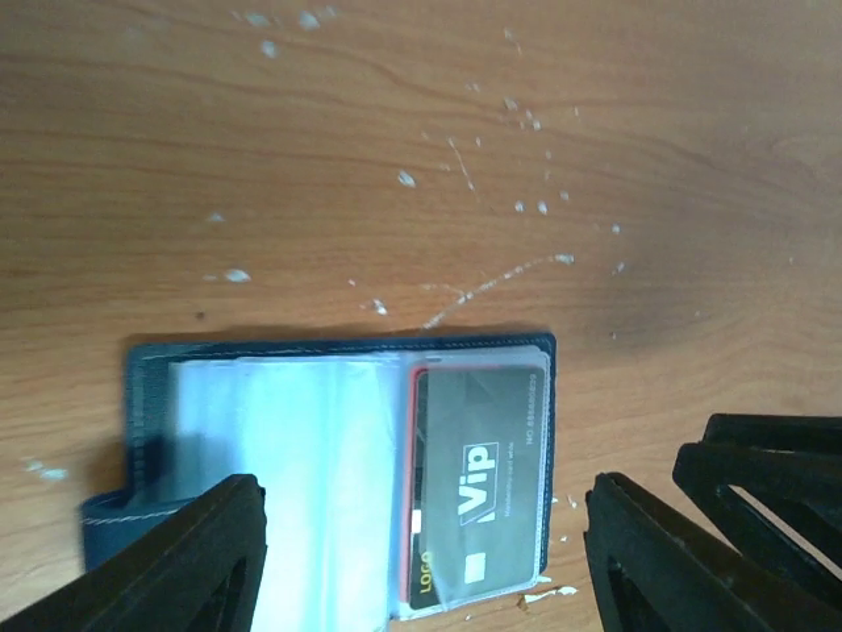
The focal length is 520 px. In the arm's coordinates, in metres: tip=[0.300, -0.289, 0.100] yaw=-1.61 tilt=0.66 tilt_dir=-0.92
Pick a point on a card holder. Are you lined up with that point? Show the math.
Card holder: at (370, 440)
Spot straight below the gripper: (300, 423)
Error right in the image ≈ 0.023 m
Error up in the image ≈ -0.008 m
Image right, in the arm's axes = (cos(yaw), sin(yaw)) = (cos(-1.61), sin(-1.61)) = (-0.039, -0.999)
Image up, in the arm's axes = (-sin(yaw), cos(yaw)) = (0.999, -0.039)
Move = error right × image right + error up × image up = 0.023 × (-0.039, -0.999) + (-0.008) × (0.999, -0.039) = (-0.009, -0.023) m
Target = tip + move = (0.300, -0.289) + (-0.009, -0.023) = (0.291, -0.312) m
Distance to move = √((-0.009)² + (-0.023)²) = 0.025 m
Lined up (within 0.02 m)? 0.025 ≥ 0.02, so no
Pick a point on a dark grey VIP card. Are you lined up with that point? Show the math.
Dark grey VIP card: at (480, 415)
Spot straight below the gripper: (300, 423)
Error right in the image ≈ 0.064 m
Error up in the image ≈ -0.003 m
Image right, in the arm's axes = (cos(yaw), sin(yaw)) = (cos(-1.61), sin(-1.61)) = (-0.039, -0.999)
Image up, in the arm's axes = (-sin(yaw), cos(yaw)) = (0.999, -0.039)
Move = error right × image right + error up × image up = 0.064 × (-0.039, -0.999) + (-0.003) × (0.999, -0.039) = (-0.005, -0.064) m
Target = tip + move = (0.300, -0.289) + (-0.005, -0.064) = (0.295, -0.353) m
Distance to move = √((-0.005)² + (-0.064)²) = 0.064 m
Lined up (within 0.02 m)? 0.064 ≥ 0.02, so no
